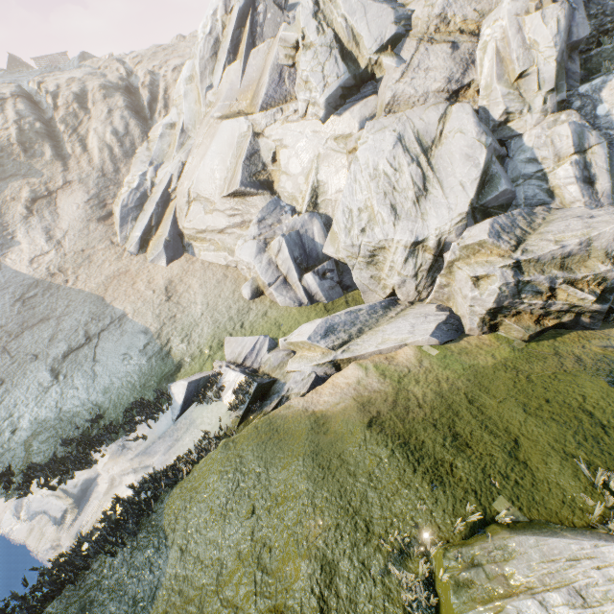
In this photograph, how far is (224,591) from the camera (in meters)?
4.82

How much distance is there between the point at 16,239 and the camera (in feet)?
57.3

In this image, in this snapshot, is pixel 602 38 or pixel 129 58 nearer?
pixel 602 38

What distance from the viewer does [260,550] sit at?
5.06 meters

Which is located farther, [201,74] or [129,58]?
[129,58]

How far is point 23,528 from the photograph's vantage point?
747cm

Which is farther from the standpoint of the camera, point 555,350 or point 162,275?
point 162,275

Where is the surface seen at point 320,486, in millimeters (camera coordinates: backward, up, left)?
(-5434, -3184, -246)

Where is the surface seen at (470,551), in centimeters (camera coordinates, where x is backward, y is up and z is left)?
(-385, -306, -205)

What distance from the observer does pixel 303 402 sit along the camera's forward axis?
7.61m

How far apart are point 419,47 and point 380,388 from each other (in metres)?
12.2

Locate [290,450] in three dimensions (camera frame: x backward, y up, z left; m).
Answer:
(-6.30, -2.94, 0.34)

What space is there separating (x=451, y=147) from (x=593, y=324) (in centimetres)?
622

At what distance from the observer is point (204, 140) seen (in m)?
16.1

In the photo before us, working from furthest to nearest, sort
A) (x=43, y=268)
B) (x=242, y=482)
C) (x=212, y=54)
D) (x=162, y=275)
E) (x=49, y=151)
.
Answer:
(x=49, y=151), (x=212, y=54), (x=43, y=268), (x=162, y=275), (x=242, y=482)

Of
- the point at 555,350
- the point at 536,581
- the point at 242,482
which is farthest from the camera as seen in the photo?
the point at 555,350

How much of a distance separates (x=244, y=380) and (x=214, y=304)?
4.74 meters

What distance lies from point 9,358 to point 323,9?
19046 millimetres

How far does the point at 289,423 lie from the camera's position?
708 cm

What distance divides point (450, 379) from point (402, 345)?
1.55 metres

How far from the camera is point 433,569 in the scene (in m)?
3.96

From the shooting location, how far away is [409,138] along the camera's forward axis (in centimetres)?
1027

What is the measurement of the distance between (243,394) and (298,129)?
37.5ft
